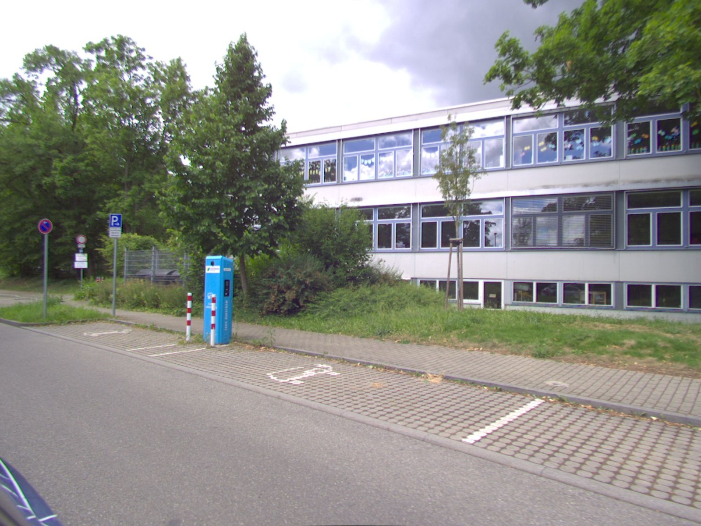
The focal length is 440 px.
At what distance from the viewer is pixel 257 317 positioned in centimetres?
1257

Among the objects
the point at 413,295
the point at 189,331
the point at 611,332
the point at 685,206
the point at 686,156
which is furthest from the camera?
the point at 685,206

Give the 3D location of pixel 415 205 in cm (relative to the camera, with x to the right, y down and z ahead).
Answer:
(348, -297, 2306)

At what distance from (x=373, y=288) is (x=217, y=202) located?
5.23m

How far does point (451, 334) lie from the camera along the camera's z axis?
8.89 meters

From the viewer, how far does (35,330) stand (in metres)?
12.0

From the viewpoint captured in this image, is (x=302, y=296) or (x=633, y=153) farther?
(x=633, y=153)

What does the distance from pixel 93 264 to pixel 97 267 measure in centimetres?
38

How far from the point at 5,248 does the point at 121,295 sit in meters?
27.2

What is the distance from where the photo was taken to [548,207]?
23.0 meters

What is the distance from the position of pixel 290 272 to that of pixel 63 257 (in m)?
29.7

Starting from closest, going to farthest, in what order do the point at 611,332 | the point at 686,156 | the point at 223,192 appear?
1. the point at 611,332
2. the point at 223,192
3. the point at 686,156

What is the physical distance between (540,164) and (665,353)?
1564 centimetres

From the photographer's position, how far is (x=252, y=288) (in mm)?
12570

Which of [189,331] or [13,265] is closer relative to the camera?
[189,331]

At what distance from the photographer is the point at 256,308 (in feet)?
43.3

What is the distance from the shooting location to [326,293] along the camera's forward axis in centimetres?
1284

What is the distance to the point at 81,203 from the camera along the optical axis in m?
35.6

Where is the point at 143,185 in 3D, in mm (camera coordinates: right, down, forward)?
(-15176, -5518, 32354)

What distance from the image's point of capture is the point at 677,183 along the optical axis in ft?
58.1

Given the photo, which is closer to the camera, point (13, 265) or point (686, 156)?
point (686, 156)

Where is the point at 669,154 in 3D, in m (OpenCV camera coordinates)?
(13.31, -4.41, 17.96)

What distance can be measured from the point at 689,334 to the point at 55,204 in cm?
4008
